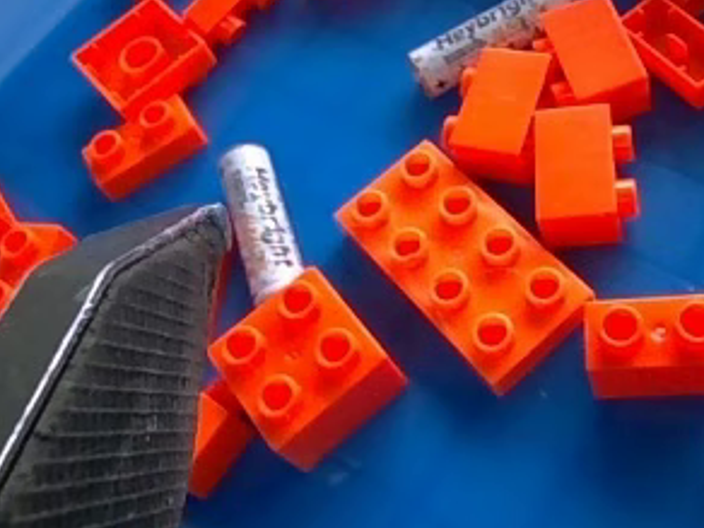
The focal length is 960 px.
Does a 60 mm opening suffice to grasp the orange brick at x=440, y=237 across its width? True or false?
true

